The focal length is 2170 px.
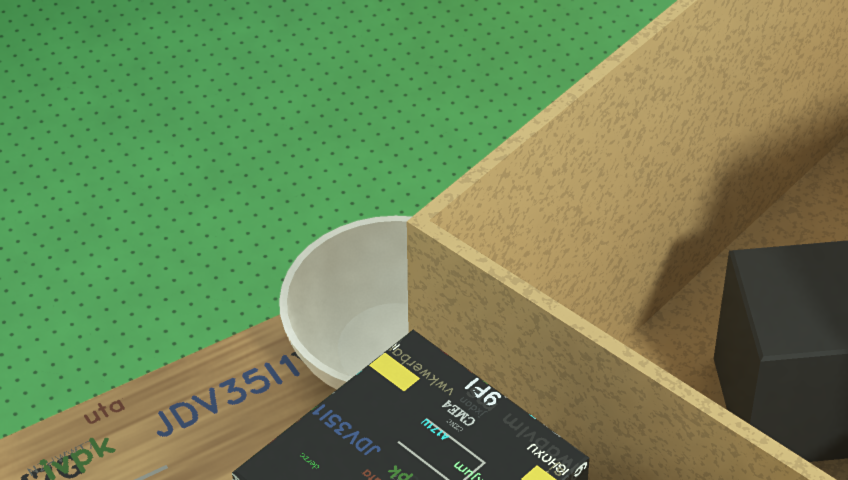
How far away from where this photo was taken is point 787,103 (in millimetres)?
896

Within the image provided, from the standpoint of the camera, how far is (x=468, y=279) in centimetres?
70.0

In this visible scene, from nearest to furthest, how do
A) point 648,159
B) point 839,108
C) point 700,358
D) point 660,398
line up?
point 660,398 < point 648,159 < point 700,358 < point 839,108

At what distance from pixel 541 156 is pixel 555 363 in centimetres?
8.6

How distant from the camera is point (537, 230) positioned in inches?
30.40

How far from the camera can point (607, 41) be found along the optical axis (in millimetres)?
2102

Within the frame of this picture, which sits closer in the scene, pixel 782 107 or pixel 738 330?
pixel 738 330

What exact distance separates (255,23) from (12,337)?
1.455 feet

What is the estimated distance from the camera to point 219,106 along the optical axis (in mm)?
2042

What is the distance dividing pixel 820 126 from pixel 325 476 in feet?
1.34

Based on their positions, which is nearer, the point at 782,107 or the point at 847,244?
the point at 847,244

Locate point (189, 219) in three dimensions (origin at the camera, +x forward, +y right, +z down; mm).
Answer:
(1942, -210, -18)

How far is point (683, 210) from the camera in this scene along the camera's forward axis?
0.87m

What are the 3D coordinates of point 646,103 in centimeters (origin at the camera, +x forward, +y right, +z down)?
(79.0, 8.1, -5.0)

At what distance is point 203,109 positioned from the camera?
2040mm

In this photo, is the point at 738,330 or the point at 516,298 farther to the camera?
the point at 738,330

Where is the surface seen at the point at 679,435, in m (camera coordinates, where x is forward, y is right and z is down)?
(0.667, 0.079, 0.060)

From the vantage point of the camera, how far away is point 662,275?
884 millimetres

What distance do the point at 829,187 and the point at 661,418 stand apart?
0.31 metres

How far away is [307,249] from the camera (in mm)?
883

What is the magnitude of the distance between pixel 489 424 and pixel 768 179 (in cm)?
34.5

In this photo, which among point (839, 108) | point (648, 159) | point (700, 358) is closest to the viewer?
point (648, 159)

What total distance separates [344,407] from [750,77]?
302mm
